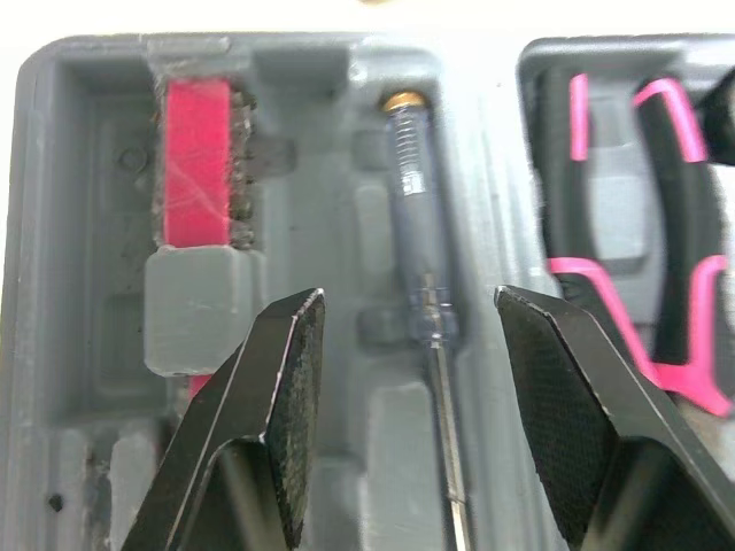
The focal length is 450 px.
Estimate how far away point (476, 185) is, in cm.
12.6
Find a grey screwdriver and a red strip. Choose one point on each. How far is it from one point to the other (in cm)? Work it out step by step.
Grey screwdriver: at (415, 231), depth: about 12.6 cm
Red strip: at (196, 149), depth: about 12.4 cm
Difference in the image plane: about 6.4 cm
Depth difference = 12.6 - 12.4 = 0.2 cm
Straight-line distance = sqrt(difference in the image plane^2 + depth difference^2) = sqrt(6.4^2 + 0.2^2) = 6.4 cm
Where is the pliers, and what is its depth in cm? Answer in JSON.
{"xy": [681, 241], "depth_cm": 12.5}
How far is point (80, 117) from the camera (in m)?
0.128
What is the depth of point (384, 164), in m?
0.134
